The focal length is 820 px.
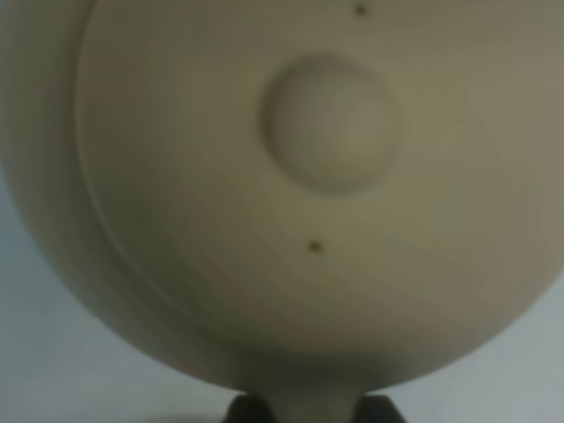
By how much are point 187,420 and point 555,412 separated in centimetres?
11.0

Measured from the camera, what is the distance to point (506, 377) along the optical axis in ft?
0.804

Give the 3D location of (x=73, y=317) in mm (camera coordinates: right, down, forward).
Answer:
(-63, 33, 253)

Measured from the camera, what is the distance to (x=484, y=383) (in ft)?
0.805

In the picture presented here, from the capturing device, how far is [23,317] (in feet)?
0.828

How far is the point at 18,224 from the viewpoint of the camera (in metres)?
0.253

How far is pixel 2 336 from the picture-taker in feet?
0.827

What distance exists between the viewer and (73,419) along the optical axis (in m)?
0.254

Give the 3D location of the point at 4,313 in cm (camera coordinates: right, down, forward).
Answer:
(-8.4, 3.1, 25.2)

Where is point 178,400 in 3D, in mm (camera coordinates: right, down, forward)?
(-32, 58, 253)

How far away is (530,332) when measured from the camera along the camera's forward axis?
24.6cm

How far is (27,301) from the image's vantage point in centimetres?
25.2

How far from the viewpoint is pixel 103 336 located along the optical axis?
253 millimetres
